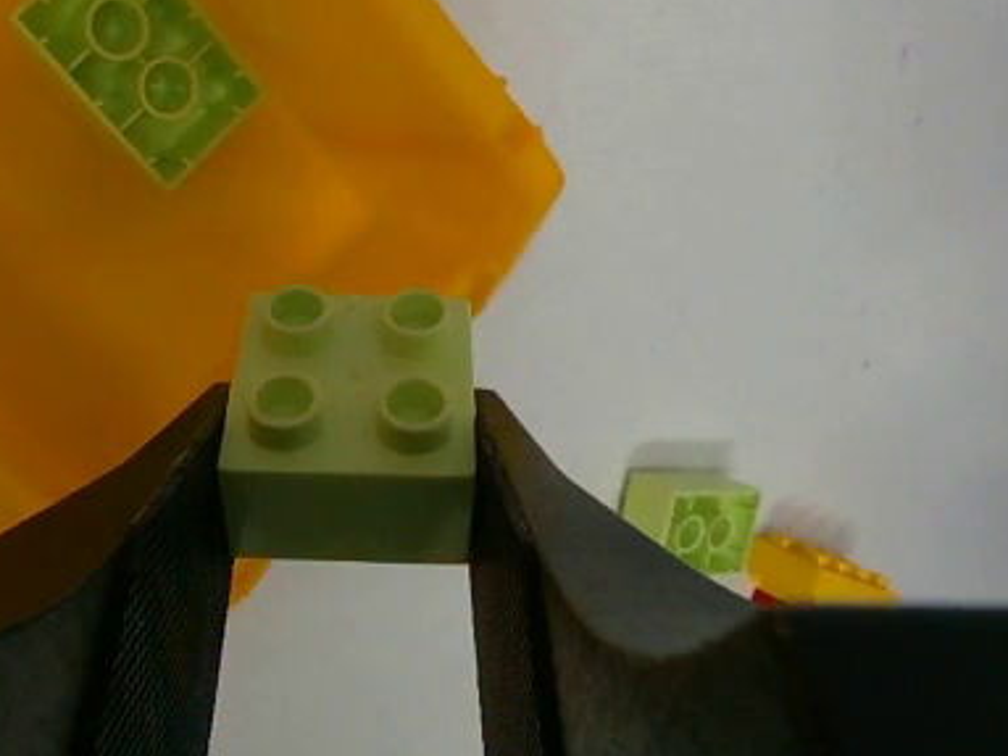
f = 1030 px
<question>Using pixel coordinates with the origin at the top-left corner, does the light green brick at pixel [351, 425] have a larger x value than the loose green brick at pixel [693, 520]?</question>
<answer>no</answer>
<question>Should the photographer's focus distance for the light green brick at pixel [351, 425] be set farther or nearer compared with that for the loose green brick at pixel [693, 520]?</question>
<answer>nearer</answer>
<question>If the light green brick at pixel [351, 425] is dragged toward the loose green brick at pixel [693, 520], which side of the light green brick at pixel [351, 425] leads, left or right?</question>
<answer>right</answer>
<question>In a re-render with exponential distance fog, which would show weaker contrast, the loose green brick at pixel [693, 520] or the light green brick at pixel [351, 425]?</question>
<answer>the loose green brick</answer>
